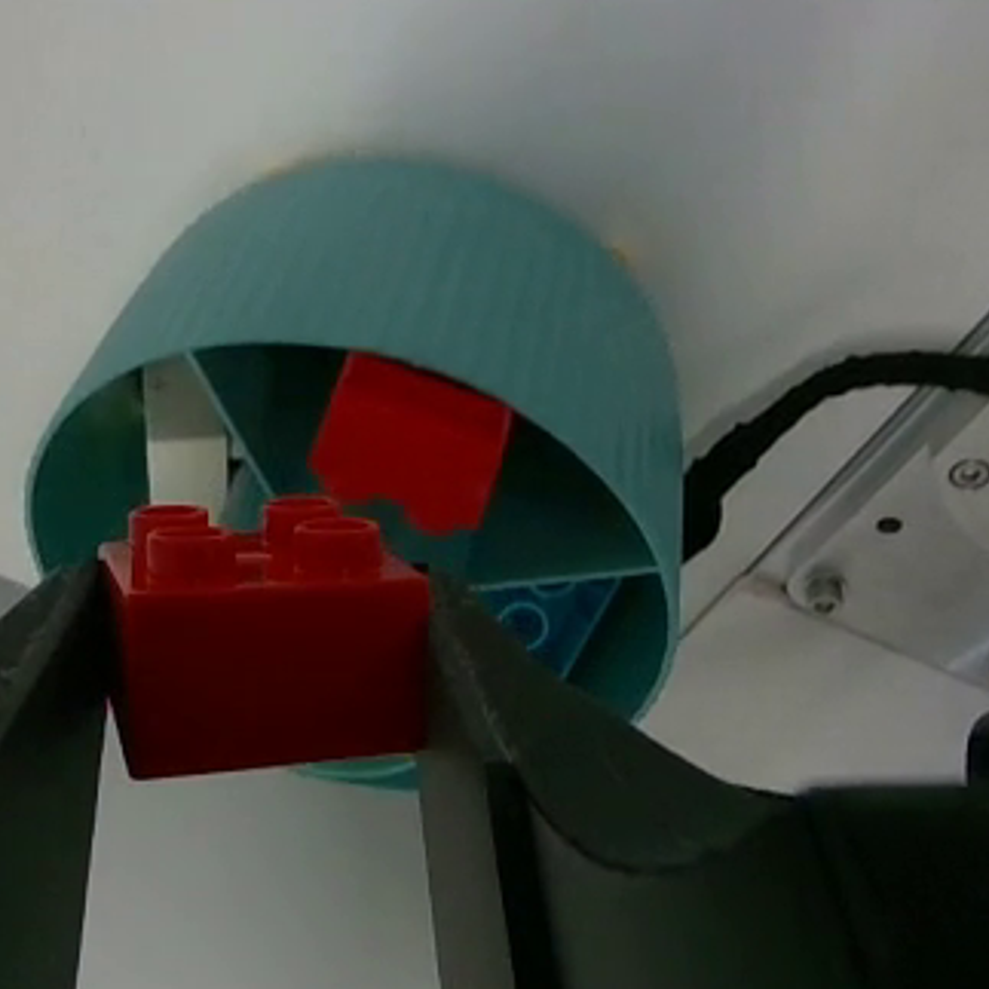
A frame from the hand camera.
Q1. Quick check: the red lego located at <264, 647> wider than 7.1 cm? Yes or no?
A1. no

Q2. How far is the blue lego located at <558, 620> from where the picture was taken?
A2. 30.3 cm

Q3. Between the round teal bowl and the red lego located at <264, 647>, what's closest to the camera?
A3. the red lego

